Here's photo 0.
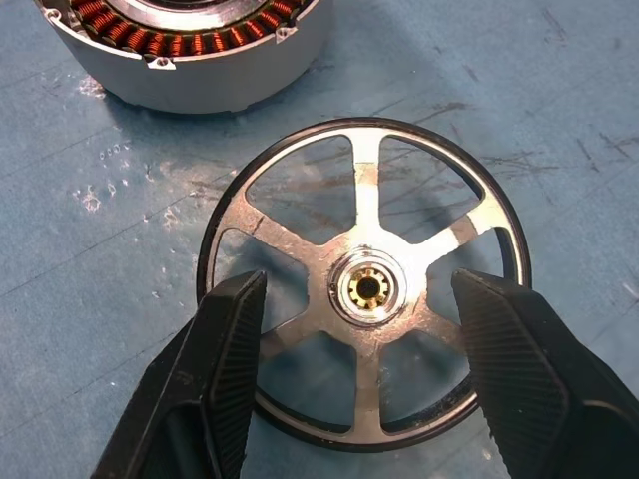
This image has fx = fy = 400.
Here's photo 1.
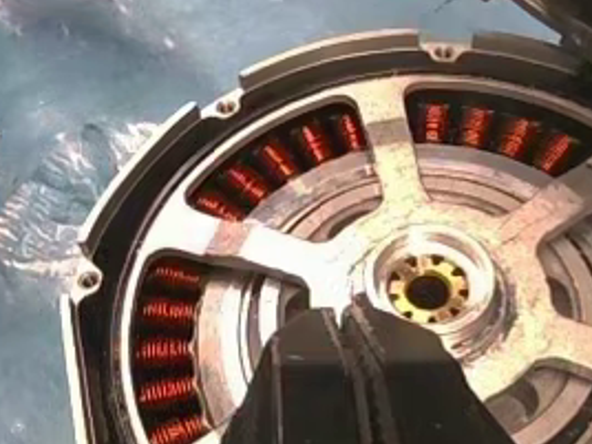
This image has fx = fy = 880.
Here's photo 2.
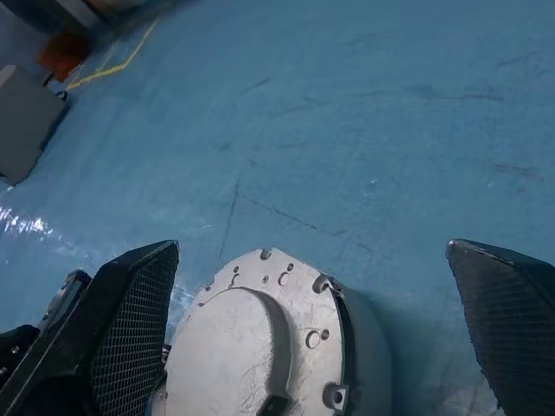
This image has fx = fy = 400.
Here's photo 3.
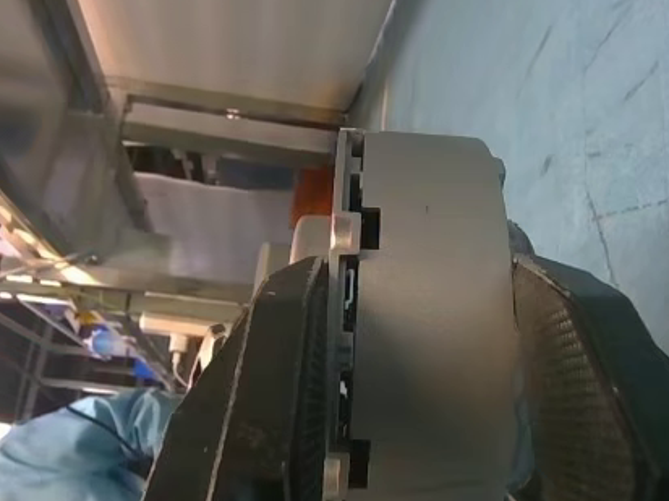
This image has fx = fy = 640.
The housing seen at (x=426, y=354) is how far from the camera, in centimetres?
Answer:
Close to 9.3 centimeters.
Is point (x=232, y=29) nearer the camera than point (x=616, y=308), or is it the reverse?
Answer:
Point (x=616, y=308) sits closer.
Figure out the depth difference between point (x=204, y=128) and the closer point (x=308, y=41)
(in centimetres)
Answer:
Looks like 17.5 centimeters.
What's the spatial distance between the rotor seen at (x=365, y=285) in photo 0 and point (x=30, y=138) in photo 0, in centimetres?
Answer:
About 12.1 centimeters apart.
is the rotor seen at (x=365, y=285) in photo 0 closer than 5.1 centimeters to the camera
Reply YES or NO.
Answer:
NO
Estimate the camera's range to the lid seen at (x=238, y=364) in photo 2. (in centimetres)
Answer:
It's about 13.5 centimeters away.
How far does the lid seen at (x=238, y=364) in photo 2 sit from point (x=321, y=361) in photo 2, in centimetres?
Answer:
Somewhere around 3.0 centimeters.
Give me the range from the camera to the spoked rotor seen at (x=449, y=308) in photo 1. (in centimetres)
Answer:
Roughly 11.5 centimeters.
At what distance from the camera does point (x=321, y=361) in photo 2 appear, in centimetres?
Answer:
Roughly 12.4 centimeters.
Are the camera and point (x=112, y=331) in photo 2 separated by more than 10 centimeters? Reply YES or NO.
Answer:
NO
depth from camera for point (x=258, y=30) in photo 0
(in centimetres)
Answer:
It's 11.6 centimeters away.
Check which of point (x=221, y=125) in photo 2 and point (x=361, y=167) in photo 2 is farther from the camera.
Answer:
Point (x=221, y=125) in photo 2, it's more distant.
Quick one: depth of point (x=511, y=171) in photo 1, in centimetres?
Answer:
12.7 centimeters or so.
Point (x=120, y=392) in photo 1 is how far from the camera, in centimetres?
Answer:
11.4 centimeters or so.
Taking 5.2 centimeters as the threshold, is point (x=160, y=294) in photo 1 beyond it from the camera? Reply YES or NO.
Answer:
YES
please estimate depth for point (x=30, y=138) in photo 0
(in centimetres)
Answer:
Roughly 13.0 centimeters from the viewpoint.
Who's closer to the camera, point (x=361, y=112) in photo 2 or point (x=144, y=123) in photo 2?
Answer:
Point (x=361, y=112) in photo 2.
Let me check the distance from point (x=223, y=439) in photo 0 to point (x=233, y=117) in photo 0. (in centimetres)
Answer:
Best guess: 10.5 centimeters.
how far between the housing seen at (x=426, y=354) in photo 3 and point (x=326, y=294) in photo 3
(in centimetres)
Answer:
Estimated: 1.7 centimeters.
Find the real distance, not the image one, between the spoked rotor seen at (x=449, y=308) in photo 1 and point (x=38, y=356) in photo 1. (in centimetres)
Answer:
~7.3 centimeters
